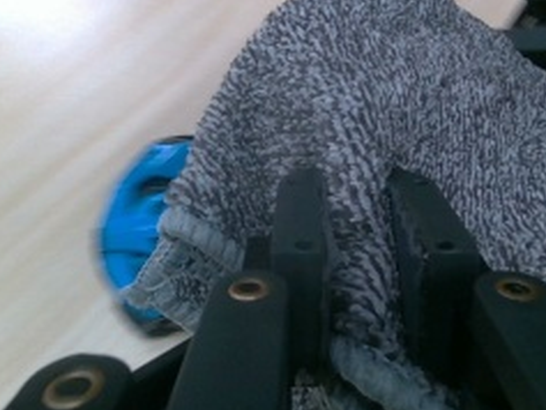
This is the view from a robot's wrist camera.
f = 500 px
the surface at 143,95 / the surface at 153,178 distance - 5.7 cm
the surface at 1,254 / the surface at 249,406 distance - 17.5 cm
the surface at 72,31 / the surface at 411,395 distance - 22.9 cm
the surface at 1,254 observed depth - 19.6 cm
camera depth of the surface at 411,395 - 7.7 cm
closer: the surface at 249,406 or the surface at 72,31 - the surface at 249,406
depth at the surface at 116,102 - 22.3 cm
